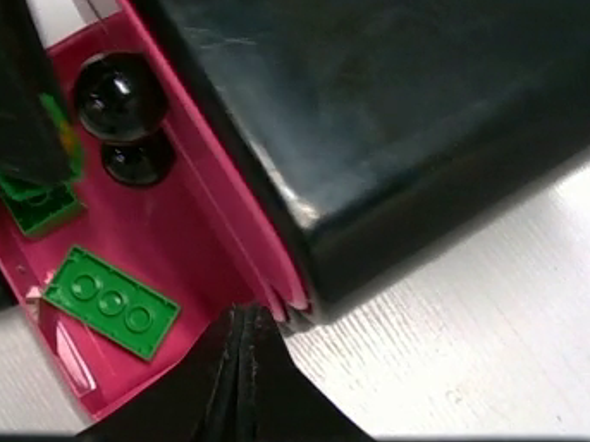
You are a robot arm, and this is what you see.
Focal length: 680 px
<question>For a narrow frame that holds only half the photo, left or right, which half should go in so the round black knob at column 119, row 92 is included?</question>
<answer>left</answer>
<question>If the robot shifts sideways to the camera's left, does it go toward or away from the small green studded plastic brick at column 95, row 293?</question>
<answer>toward</answer>
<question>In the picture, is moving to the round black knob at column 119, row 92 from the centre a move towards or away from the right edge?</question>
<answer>away from</answer>
